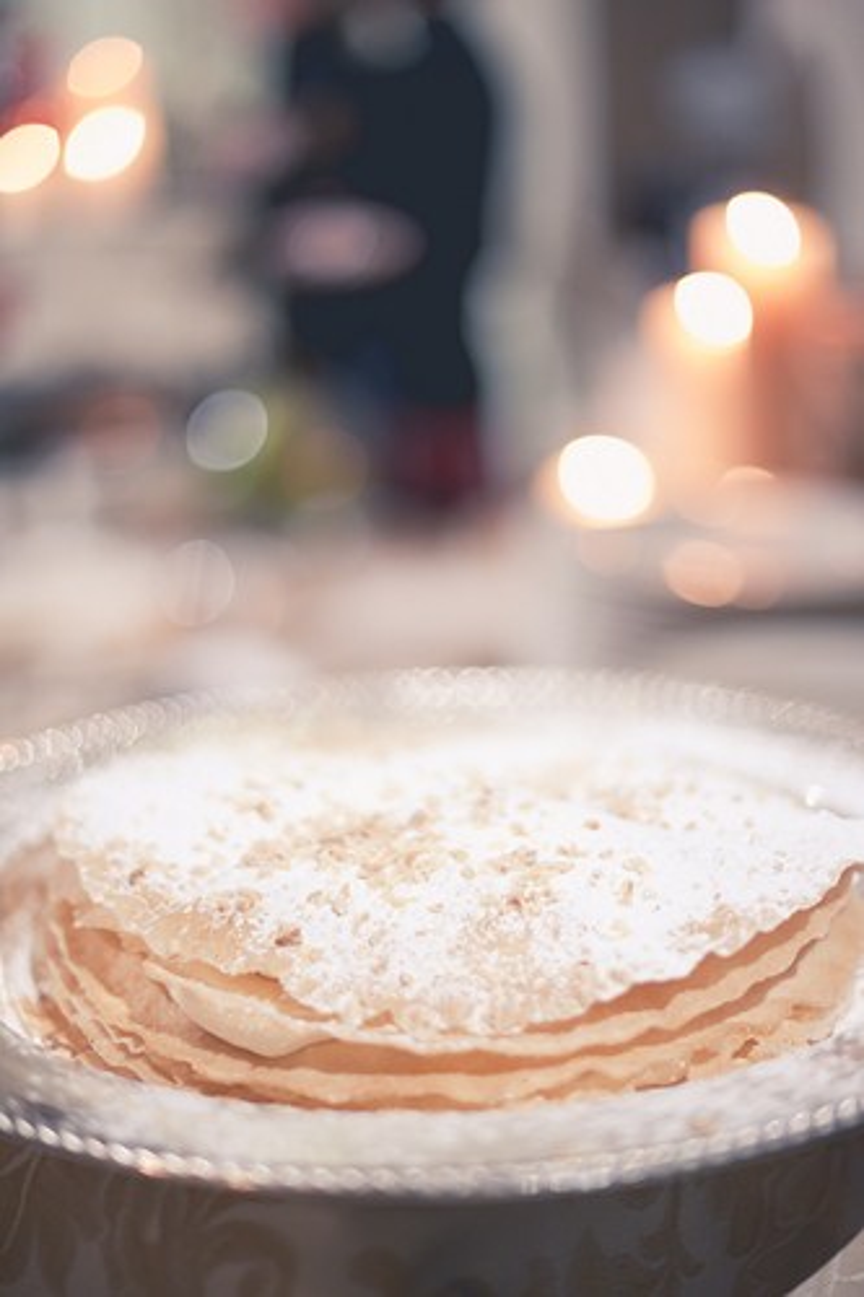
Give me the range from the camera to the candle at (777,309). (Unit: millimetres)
1288
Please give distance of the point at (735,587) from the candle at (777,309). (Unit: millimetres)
212
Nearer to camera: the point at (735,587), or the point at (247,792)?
point at (247,792)
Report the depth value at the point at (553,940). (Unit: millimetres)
821
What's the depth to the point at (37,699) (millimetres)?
1185
